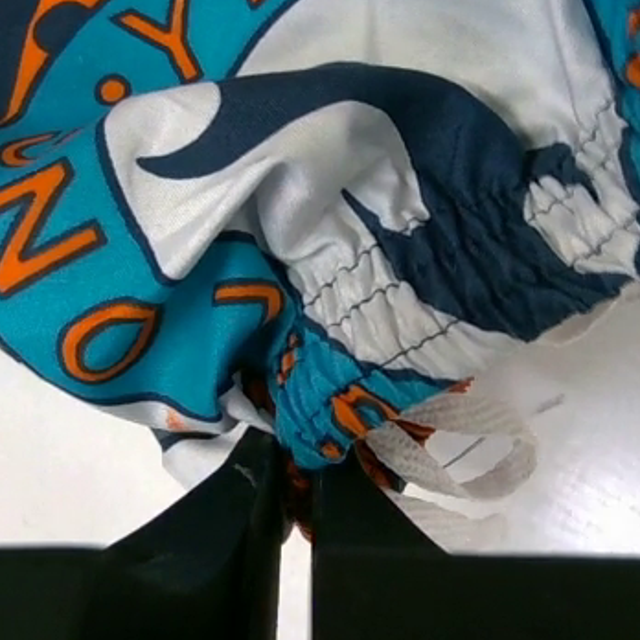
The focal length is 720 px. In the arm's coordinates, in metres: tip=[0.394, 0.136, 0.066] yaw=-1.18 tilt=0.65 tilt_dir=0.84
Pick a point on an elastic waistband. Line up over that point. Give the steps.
Elastic waistband: at (328, 416)
Spot straight below the gripper: (372, 344)
Error right in the picture ≈ 0.018 m, after correcting for the viewing angle (in raw pixels, the point is left of the landing spot)
Error up in the picture ≈ 0.018 m, after correcting for the viewing angle (in raw pixels, the point is below the landing spot)
Picture right, in the arm's axes = (cos(yaw), sin(yaw)) = (cos(-1.18), sin(-1.18)) = (0.381, -0.925)
Picture up, in the arm's axes = (-sin(yaw), cos(yaw)) = (0.925, 0.381)
Move = error right × picture right + error up × picture up = 0.018 × (0.381, -0.925) + 0.018 × (0.925, 0.381) = (0.024, -0.010) m
New position = tip + move = (0.394, 0.136) + (0.024, -0.010) = (0.418, 0.126) m
Length of the move = √(0.024² + (-0.010)²) = 0.026 m
Lined up already (within 0.02 m)? 0.026 ≥ 0.02, so no
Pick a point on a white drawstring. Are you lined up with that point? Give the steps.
White drawstring: at (464, 453)
Spot straight below the gripper: (372, 344)
Error right in the picture ≈ 0.027 m
Error up in the picture ≈ -0.025 m
Picture right, in the arm's axes = (cos(yaw), sin(yaw)) = (cos(-1.18), sin(-1.18)) = (0.381, -0.925)
Picture up, in the arm's axes = (-sin(yaw), cos(yaw)) = (0.925, 0.381)
Move = error right × picture right + error up × picture up = 0.027 × (0.381, -0.925) + (-0.025) × (0.925, 0.381) = (-0.013, -0.035) m
New position = tip + move = (0.394, 0.136) + (-0.013, -0.035) = (0.381, 0.101) m
Length of the move = √((-0.013)² + (-0.035)²) = 0.037 m
Lined up (within 0.02 m)? 0.037 ≥ 0.02, so no
